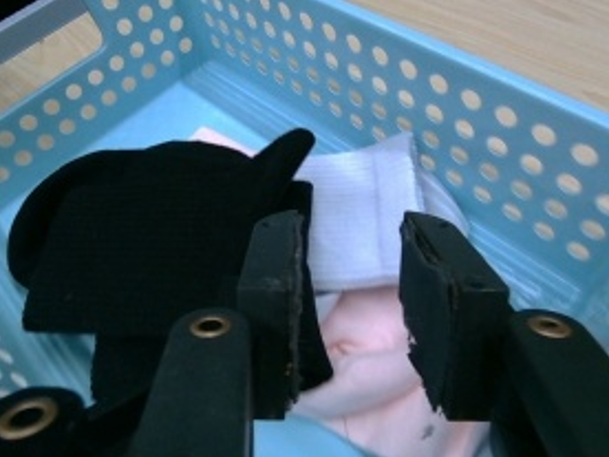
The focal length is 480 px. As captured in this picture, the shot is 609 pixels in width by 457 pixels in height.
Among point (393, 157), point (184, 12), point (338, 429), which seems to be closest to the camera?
point (338, 429)

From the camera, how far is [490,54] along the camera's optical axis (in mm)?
296

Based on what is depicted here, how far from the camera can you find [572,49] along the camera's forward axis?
0.945 ft

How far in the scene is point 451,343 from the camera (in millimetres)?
75

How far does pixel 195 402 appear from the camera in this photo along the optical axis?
5.6 cm

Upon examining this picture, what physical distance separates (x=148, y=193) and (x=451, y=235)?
0.17m

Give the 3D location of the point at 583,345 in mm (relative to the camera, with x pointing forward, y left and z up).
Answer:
(65, -38, -16)

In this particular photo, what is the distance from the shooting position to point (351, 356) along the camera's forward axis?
19.0 cm

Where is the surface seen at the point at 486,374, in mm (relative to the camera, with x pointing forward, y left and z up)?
(76, -29, -23)

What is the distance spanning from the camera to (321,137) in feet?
0.89

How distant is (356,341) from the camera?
0.20m

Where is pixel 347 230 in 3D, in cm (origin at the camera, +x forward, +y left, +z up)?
(21.1, -1.9, -0.1)

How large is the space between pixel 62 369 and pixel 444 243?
0.658 feet

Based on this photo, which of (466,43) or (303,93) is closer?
(303,93)

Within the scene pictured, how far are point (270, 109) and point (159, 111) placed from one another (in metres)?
0.07

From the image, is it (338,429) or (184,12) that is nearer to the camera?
(338,429)

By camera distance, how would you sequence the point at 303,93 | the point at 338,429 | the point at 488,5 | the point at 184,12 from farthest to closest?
the point at 488,5 → the point at 184,12 → the point at 303,93 → the point at 338,429

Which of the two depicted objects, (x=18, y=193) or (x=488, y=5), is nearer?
(x=18, y=193)

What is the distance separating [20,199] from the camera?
0.926 ft

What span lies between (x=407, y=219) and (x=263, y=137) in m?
0.19

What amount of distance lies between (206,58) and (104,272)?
6.80 inches

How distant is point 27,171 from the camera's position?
0.28 metres

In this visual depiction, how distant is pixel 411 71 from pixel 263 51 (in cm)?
10.5
